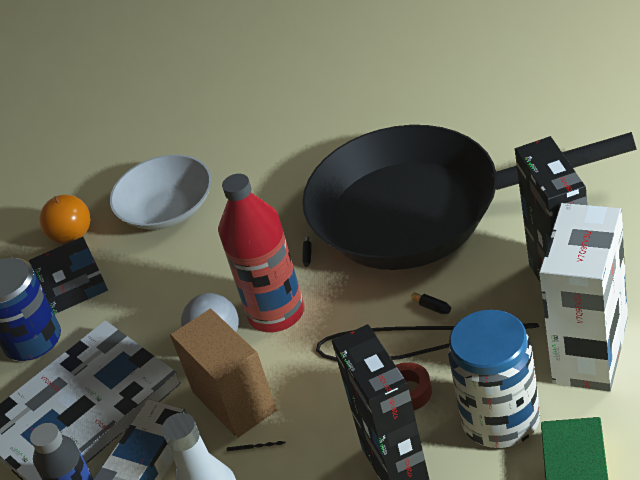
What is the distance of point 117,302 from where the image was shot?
168.5 cm

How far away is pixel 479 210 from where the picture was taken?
1664mm

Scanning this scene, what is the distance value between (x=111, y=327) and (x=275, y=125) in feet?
1.341

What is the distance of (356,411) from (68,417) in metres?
0.360

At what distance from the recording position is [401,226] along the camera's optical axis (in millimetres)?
1678

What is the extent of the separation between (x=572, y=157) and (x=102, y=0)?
0.915 metres

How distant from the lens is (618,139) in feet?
5.292

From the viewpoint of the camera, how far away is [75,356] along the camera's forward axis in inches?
63.09

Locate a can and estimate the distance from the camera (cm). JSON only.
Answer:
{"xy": [25, 313], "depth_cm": 159.0}

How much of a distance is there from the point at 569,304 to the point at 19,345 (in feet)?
2.158

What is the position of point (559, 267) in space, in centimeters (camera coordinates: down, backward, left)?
(2.7, -134.5, -23.6)

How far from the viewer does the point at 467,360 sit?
1.336 meters

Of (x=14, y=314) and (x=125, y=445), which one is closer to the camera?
(x=125, y=445)

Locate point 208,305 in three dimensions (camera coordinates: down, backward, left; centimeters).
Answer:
(7.5, -155.6, 12.7)

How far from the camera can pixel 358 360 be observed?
1305mm

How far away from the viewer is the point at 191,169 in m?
1.810

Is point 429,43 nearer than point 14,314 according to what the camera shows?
No

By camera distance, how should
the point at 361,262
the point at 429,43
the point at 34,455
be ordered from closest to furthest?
the point at 34,455, the point at 361,262, the point at 429,43
